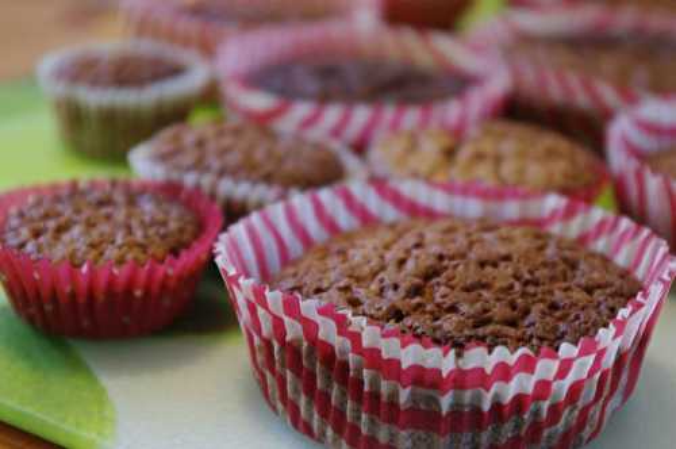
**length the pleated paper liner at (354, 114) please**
Roughly 71 mm.

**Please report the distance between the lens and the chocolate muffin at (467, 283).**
Roughly 253 mm.

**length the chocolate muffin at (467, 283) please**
Roughly 62 mm.

